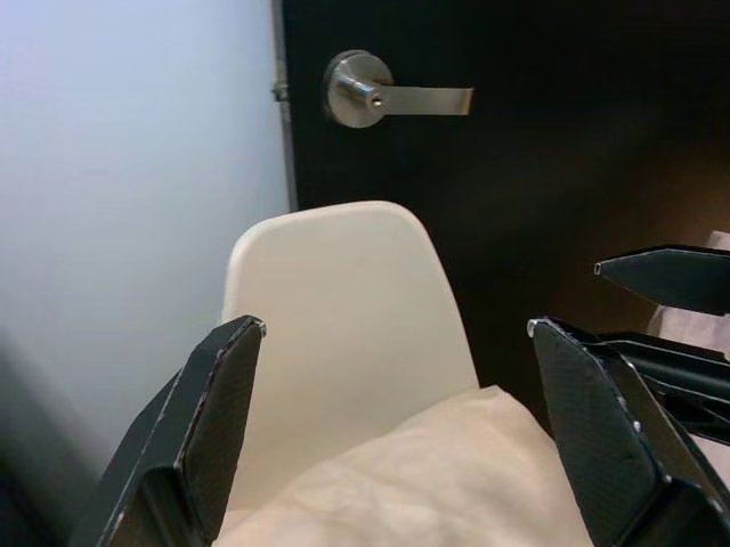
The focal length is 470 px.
Which has the larger depth value, pixel column 161, row 286 or pixel column 37, row 66?
Answer:
pixel column 161, row 286
Which has the larger depth value, pixel column 147, row 96 or pixel column 193, row 528?
Answer:
pixel column 147, row 96
Which has the larger depth value, pixel column 387, row 530 or pixel column 402, row 207?
Answer:
pixel column 402, row 207
Report the depth value at pixel column 319, row 230. Give it in centimetres.
Answer:
approx. 49.9 cm
